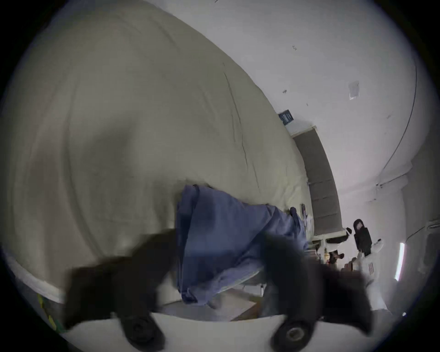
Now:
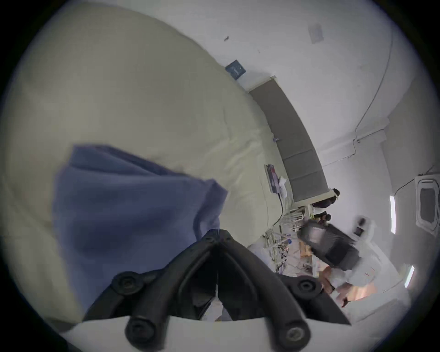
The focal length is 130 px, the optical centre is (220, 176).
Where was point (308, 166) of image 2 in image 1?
[330, 209]
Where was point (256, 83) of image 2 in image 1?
[299, 128]
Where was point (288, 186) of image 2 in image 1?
[312, 222]
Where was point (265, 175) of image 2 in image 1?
[299, 212]
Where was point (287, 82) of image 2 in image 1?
[324, 130]
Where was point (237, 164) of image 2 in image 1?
[290, 202]
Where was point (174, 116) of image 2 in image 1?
[272, 170]
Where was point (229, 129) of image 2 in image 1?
[287, 176]
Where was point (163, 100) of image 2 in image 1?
[267, 157]
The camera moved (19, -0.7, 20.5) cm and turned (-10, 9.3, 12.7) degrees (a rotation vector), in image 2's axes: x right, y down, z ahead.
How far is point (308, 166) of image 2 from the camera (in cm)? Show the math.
In image 1: (330, 209)
Lens distortion: too large to triangulate
Depth by eye: about 82.3 cm
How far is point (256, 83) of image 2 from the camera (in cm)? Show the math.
In image 1: (299, 128)
Lens distortion: too large to triangulate
Depth by eye: about 111.2 cm
